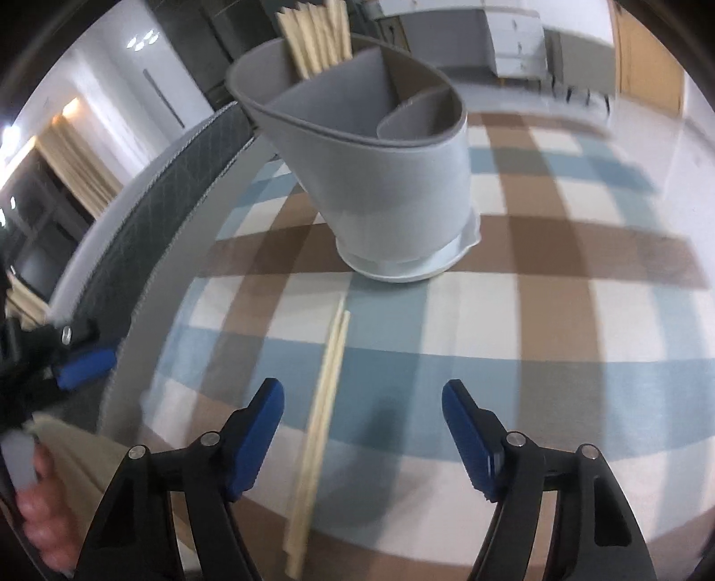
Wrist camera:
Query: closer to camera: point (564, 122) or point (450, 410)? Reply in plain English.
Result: Point (450, 410) is the nearer one.
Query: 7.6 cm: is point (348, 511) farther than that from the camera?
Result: yes
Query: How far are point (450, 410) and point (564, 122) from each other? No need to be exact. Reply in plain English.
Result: Close to 44 cm.
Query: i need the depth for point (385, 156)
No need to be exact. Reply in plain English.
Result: Somewhere near 11 cm.
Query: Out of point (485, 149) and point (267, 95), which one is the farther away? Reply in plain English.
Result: My answer is point (485, 149).
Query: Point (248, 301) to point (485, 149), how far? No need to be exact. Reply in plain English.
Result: 31 cm
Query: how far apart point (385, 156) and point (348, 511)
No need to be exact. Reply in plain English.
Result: It comes to 19 cm.
